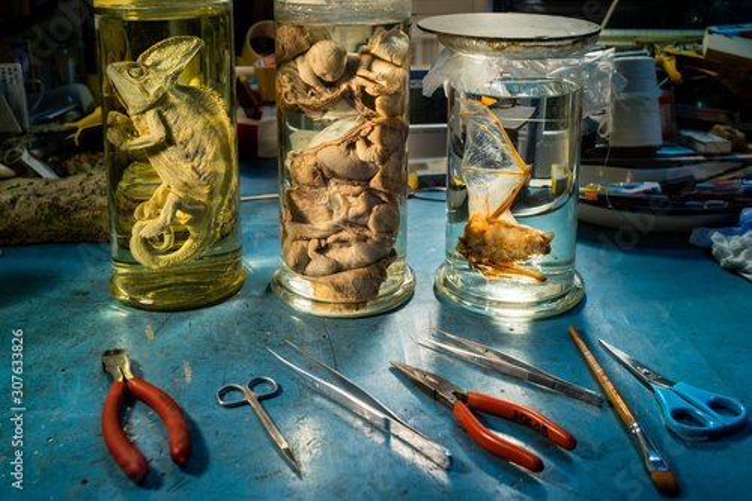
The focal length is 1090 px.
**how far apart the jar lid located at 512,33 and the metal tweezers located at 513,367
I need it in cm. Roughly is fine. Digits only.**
25

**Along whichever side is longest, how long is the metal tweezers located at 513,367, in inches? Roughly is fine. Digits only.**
6

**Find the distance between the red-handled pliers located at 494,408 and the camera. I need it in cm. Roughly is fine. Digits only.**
75

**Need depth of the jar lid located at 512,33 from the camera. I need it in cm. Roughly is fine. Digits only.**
82

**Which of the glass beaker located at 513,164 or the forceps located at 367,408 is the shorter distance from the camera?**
forceps

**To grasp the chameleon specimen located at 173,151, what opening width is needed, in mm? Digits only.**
89

